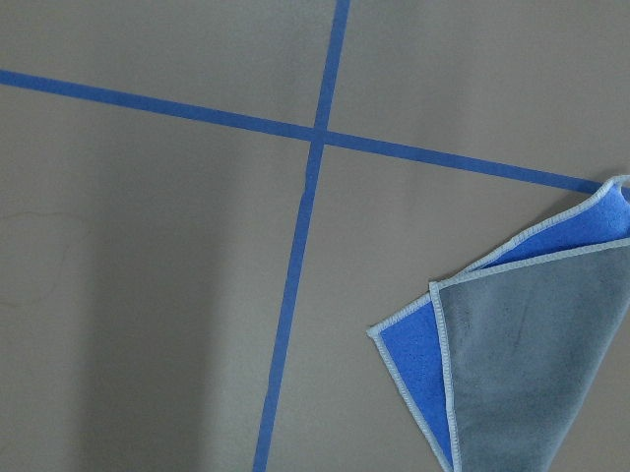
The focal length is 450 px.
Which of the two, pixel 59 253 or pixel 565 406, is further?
pixel 565 406

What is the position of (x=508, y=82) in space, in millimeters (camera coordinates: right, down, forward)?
(146, -116, 347)

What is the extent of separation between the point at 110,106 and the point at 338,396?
27.4 cm

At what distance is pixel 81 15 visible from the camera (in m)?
0.33

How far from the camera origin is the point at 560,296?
1.159 feet

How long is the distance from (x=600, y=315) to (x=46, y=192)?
0.43 metres

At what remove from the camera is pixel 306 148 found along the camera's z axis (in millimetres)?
340

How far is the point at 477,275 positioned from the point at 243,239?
0.18m

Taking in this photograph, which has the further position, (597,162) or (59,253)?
(597,162)

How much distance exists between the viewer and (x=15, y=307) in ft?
1.09

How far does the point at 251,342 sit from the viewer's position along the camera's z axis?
1.127 ft

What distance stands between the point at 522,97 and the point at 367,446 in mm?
294

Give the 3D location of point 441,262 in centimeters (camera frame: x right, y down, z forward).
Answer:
(9.6, 2.1, 35.1)

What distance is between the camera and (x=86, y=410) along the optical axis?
33.8cm

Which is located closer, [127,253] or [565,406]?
[127,253]

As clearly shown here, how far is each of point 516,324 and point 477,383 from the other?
54mm

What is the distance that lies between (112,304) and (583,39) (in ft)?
1.34

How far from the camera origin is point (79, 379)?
33.7cm

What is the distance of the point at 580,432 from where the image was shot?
36.3 centimetres

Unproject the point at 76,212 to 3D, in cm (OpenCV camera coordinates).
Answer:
(-17.5, -1.6, 33.2)

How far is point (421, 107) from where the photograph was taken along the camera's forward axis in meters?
0.34
